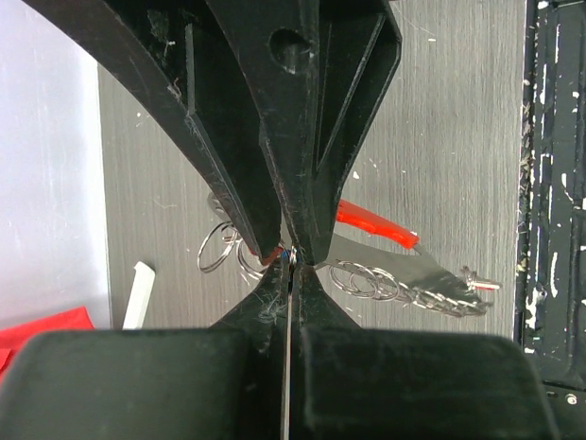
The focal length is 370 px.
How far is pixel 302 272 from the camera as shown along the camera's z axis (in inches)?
4.86

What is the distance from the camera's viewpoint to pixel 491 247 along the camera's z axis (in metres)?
0.429

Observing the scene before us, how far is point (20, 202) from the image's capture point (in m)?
0.616

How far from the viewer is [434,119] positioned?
17.55 inches

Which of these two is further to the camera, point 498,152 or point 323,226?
point 498,152

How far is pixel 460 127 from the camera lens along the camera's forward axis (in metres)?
0.434

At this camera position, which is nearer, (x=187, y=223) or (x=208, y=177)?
(x=208, y=177)

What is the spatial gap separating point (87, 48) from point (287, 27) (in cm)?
4.8

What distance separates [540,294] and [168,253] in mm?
557

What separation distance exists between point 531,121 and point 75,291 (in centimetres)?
78.0

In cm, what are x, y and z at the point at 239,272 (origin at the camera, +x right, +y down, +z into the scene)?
(-8.5, 8.3, 59.3)

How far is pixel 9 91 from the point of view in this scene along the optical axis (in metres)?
0.598

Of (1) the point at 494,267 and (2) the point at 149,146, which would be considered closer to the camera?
(1) the point at 494,267

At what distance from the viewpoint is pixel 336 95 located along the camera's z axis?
107 mm

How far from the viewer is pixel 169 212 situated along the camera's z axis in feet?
2.132

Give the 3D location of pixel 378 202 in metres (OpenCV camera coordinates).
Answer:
(0.111, -0.023, 0.483)

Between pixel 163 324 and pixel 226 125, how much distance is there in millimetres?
654

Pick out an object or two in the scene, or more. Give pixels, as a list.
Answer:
- keyring [369,278]
